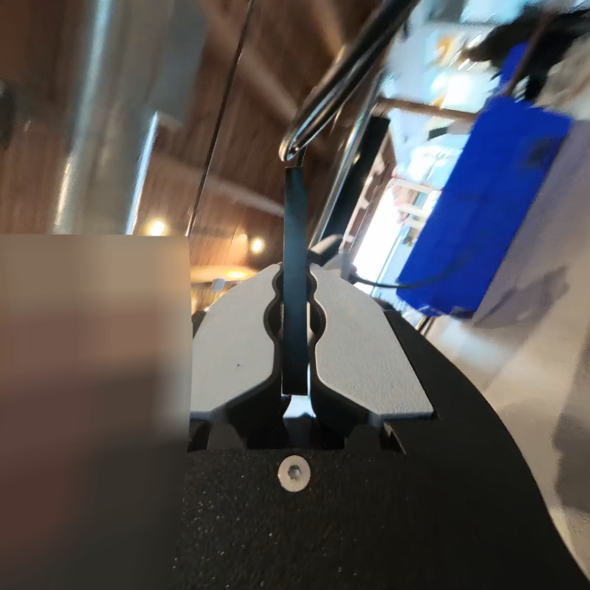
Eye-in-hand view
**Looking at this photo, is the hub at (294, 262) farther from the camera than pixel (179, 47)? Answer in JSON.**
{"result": false}

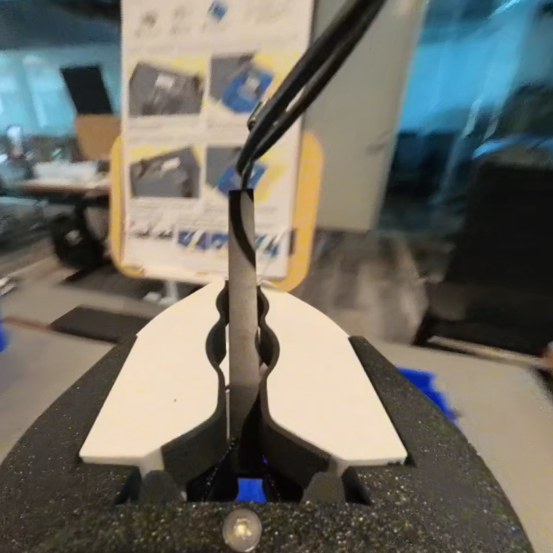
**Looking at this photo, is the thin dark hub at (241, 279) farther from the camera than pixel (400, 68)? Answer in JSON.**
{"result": false}

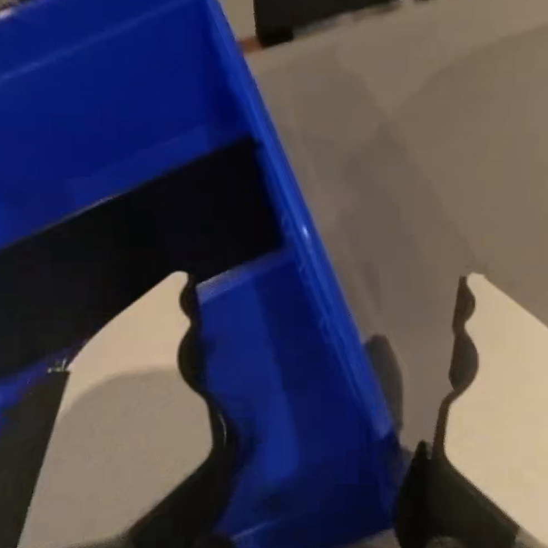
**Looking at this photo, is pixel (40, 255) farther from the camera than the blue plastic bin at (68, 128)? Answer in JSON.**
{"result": false}

